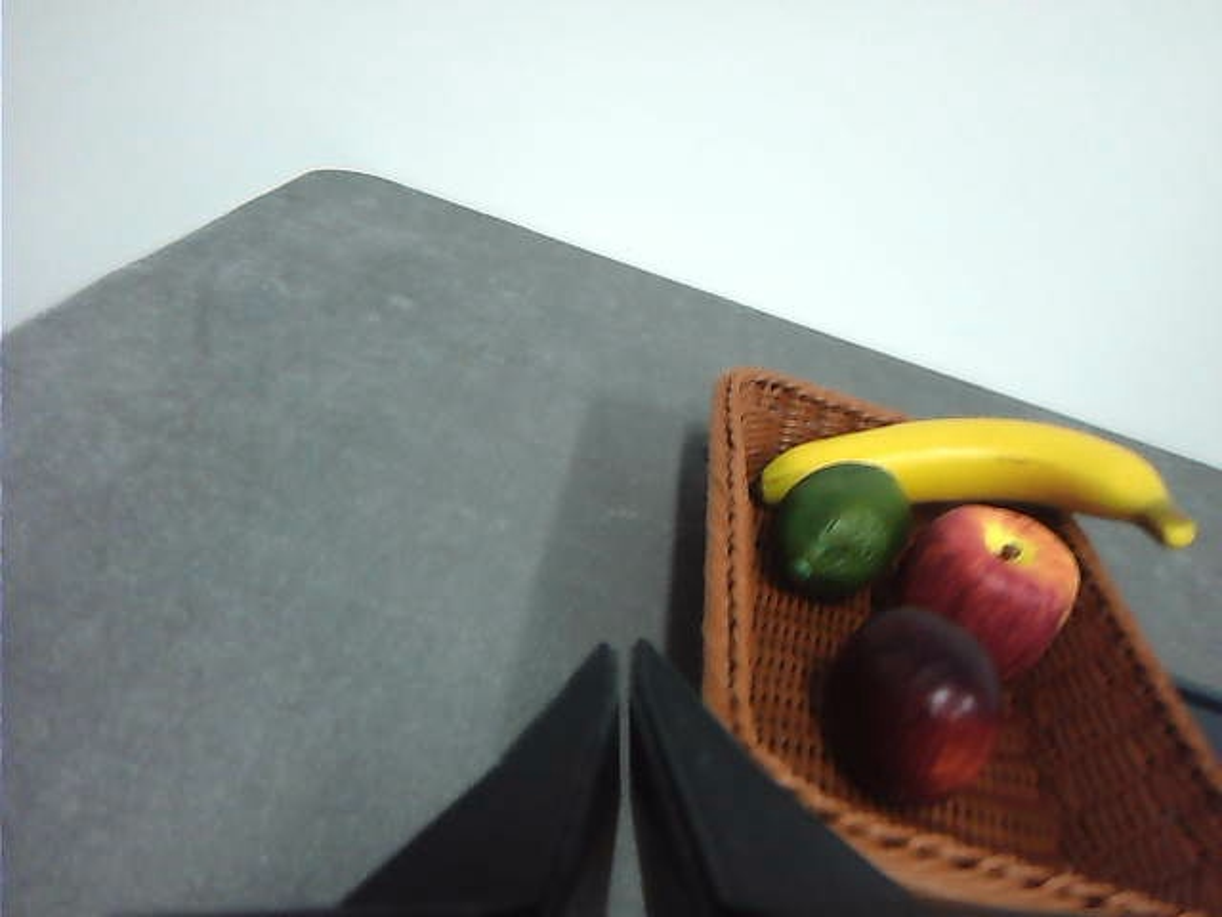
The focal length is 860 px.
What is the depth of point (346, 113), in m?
0.687
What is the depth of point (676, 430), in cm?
52.3
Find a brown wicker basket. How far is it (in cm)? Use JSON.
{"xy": [734, 574], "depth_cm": 31.7}
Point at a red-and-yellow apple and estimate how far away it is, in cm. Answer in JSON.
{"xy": [993, 577], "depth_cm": 35.3}
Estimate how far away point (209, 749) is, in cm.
26.3
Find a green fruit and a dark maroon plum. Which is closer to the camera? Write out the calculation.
Green fruit: at (844, 522), depth: about 38.1 cm
Dark maroon plum: at (919, 700), depth: about 29.5 cm
Comparison: 29.5 < 38.1
Answer: dark maroon plum
